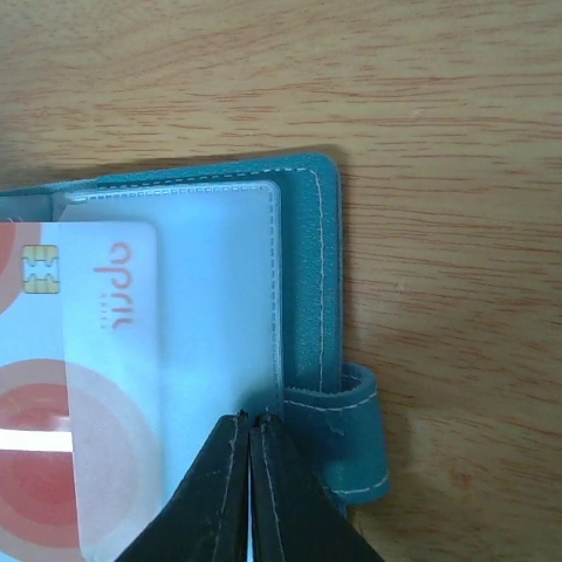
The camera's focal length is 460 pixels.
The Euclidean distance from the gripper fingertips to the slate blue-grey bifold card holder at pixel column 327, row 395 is 0.9 inches.
